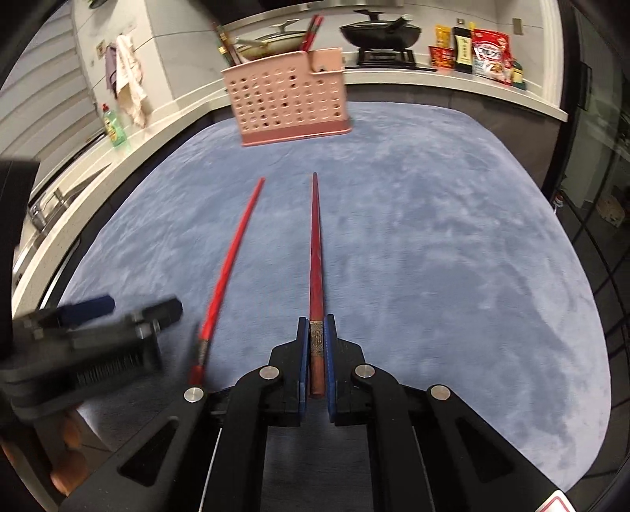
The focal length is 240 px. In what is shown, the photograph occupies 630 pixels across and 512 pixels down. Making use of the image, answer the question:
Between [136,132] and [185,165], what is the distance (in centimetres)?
73.6

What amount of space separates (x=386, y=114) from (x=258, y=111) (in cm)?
24.8

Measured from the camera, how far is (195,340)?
0.517 feet

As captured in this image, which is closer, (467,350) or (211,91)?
(467,350)

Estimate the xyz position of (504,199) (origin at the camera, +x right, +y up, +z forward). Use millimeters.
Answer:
(208, 73, 205)

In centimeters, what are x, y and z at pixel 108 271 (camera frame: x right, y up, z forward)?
(-26.5, -0.8, 22.6)

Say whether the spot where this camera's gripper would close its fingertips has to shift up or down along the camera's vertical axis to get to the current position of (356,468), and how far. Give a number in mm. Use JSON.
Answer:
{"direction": "down", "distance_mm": 72}

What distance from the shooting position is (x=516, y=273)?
0.492 feet

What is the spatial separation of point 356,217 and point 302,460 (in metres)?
0.19

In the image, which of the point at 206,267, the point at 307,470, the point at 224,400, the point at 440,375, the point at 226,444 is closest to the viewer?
the point at 226,444

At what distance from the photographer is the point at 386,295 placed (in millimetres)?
161

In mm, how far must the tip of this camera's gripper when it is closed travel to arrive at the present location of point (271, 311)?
50

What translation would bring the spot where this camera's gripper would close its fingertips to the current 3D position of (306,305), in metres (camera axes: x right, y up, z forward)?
(-0.008, 0.009, 0.036)

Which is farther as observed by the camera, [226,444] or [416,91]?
[416,91]

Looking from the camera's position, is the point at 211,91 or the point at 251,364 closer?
the point at 251,364

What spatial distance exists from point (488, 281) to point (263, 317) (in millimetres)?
169

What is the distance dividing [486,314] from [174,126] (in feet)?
2.52

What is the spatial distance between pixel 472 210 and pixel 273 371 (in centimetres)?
22.6

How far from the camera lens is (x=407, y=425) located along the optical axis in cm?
5.0

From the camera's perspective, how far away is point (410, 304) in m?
0.15

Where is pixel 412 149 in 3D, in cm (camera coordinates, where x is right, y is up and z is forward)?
(13.1, 15.7, 28.7)

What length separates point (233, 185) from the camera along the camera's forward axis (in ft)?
0.93

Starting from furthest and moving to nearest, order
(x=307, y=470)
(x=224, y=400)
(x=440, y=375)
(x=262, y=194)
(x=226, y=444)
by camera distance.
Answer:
(x=262, y=194) → (x=440, y=375) → (x=307, y=470) → (x=224, y=400) → (x=226, y=444)

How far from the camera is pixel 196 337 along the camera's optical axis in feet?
0.52

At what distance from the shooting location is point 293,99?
302mm

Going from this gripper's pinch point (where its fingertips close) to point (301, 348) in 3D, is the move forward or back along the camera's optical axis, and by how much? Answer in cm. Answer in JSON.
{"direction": "back", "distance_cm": 3.7}

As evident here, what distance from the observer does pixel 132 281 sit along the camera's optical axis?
206 millimetres
